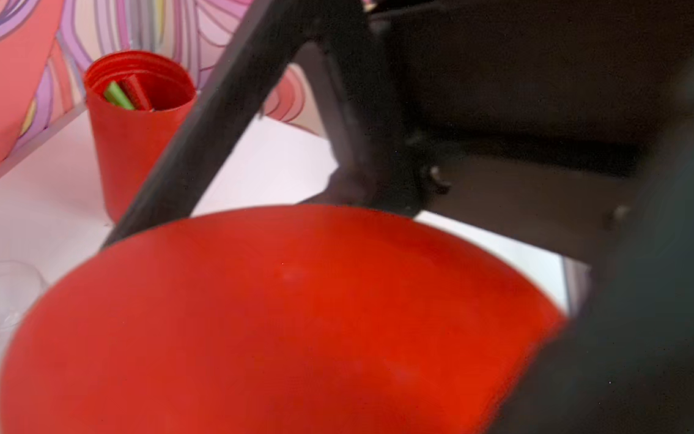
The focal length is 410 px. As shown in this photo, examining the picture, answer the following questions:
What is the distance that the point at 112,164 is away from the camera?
0.38m

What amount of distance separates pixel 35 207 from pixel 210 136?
1.561ft

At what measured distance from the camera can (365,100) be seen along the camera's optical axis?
105 mm

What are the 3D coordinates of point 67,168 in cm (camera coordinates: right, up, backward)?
(-35.8, 5.9, -47.0)

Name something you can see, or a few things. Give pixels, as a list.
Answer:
- red cup (138, 152)
- open clear jar (2, 292)
- round red lid (249, 395)

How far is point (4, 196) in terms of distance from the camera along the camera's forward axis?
1.362ft

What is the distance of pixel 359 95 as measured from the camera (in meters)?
0.10

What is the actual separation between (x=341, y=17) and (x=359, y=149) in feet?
0.10

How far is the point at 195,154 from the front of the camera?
0.08m

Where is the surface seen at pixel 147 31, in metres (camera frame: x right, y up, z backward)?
(-0.354, 0.304, -0.686)

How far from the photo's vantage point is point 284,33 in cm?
8.6

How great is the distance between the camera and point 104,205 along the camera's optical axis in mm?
451

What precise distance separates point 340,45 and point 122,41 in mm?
709

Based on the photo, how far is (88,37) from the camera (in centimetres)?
56.8
